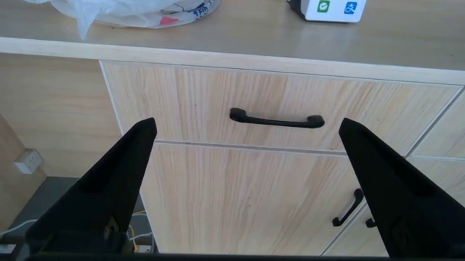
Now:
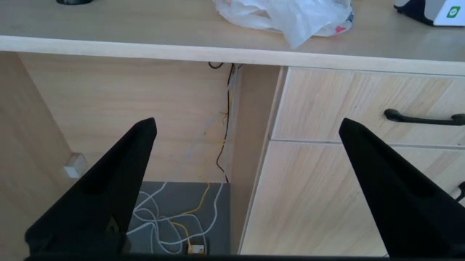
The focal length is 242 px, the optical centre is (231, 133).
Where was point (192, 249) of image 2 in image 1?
[139, 249]
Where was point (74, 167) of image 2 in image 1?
[24, 162]
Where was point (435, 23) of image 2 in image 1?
[307, 18]
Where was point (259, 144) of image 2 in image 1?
hidden
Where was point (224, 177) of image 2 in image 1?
hidden
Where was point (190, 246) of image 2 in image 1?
[136, 246]
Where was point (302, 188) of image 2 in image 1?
[187, 191]
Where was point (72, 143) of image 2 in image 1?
[23, 138]
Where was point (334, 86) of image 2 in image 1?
[158, 82]
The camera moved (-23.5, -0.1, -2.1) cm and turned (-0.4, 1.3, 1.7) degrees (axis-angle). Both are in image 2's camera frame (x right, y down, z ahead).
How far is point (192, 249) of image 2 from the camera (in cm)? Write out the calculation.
Same point in image 1: (139, 249)
Lens distortion: small
With the camera's turn undone = (139, 249) rotated by (0.4, -1.3, -1.7) degrees = (136, 251)
Parallax in x = 136 - 192 = -56 px
Pixels from centre = 136 - 231 = -95 px
Depth = (focal length * move right - pixels from centre * move ahead) / parallax = (242 * (-23.5) - (-95) * (-2.1)) / (-56) = (-5687 - 199.5) / (-56) = -5886.5 / (-56) = 105.1 cm
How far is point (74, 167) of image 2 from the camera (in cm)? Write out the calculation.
Same point in image 1: (24, 162)
Lens distortion: small
With the camera's turn undone = (24, 162) rotated by (0.4, -1.3, -1.7) degrees = (15, 167)
Parallax in x = 15 - 74 = -59 px
Pixels from centre = 15 - 231 = -216 px
Depth = (focal length * move right - pixels from centre * move ahead) / parallax = (242 * (-23.5) - (-216) * (-2.1)) / (-59) = (-5687 - 453.6) / (-59) = -6140.6 / (-59) = 104.1 cm
